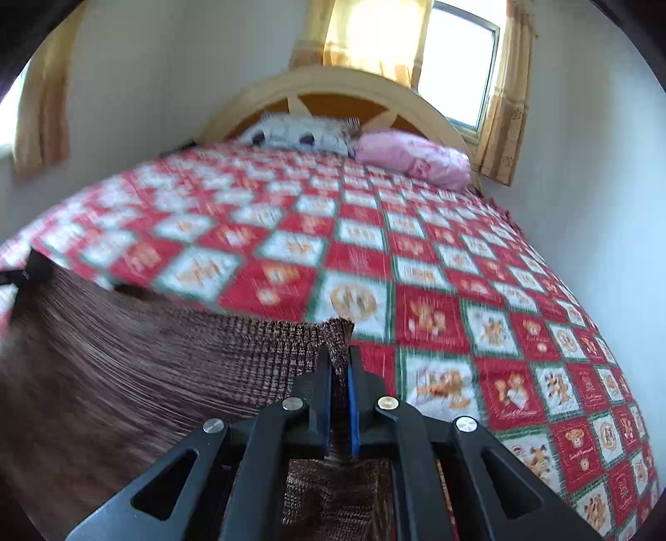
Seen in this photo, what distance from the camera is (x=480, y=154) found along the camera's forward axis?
123.6 cm

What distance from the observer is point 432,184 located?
100.9 cm

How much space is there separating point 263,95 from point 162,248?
1.49 meters

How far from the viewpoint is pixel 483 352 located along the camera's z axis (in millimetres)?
257

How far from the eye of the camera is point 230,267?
0.30m

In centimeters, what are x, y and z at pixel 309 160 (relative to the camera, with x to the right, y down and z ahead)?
(-10.6, -50.1, 93.4)

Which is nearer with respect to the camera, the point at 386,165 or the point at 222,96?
the point at 386,165

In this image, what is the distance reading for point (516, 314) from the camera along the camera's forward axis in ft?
1.08

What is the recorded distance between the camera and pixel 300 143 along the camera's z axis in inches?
44.11

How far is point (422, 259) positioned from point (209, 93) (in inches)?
71.79

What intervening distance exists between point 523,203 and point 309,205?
1.69 meters

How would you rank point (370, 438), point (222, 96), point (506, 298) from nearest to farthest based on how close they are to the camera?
1. point (370, 438)
2. point (506, 298)
3. point (222, 96)

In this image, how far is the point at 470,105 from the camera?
119.0cm

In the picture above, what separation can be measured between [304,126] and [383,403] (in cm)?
136.1

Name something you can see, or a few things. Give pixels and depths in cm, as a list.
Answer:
- arched headboard (333,83): 115.6 cm

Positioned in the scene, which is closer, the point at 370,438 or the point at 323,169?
the point at 370,438

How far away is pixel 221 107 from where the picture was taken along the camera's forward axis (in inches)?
50.77

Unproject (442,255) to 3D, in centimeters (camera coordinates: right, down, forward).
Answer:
(19.6, -5.6, 44.0)
